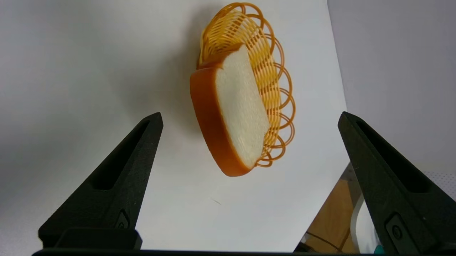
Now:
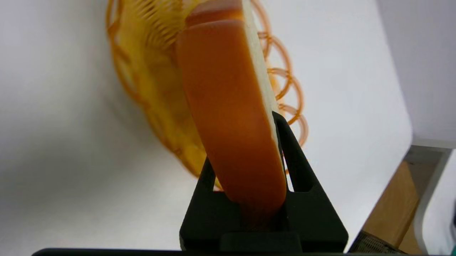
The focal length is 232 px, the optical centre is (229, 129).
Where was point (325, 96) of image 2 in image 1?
[302, 111]
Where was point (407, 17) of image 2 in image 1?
[358, 65]
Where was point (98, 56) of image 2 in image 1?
[175, 54]
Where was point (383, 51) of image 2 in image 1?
[341, 86]
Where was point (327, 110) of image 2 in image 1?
[303, 121]
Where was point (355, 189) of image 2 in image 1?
[316, 185]
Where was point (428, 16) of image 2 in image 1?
[371, 67]
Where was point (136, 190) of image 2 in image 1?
[183, 152]
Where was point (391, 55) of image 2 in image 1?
[346, 90]
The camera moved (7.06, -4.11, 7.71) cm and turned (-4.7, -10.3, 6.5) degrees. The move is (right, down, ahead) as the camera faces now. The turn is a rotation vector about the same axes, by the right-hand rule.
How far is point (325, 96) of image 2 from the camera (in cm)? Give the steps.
Same point in image 1: (302, 111)
Lens distortion: small
Without the rotation = (302, 111) rotated by (4.7, 10.3, -6.5) degrees = (348, 78)
Parallax in x = 348 - 325 = 23 px
Pixels from centre = 348 - 229 = 119 px
Depth = (focal length * move right - pixels from centre * move ahead) / parallax = (232 * 7.06 - 119 * 7.71) / 23 = (1637.92 - 917.49) / 23 = 720.43 / 23 = 31.3 cm
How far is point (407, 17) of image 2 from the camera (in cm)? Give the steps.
Same point in image 1: (358, 65)
Lens distortion: small
Without the rotation = (358, 65) rotated by (4.7, 10.3, -6.5) degrees = (414, 15)
Parallax in x = 414 - 407 = 7 px, too small to triangulate
Depth ≈ 34.4 cm
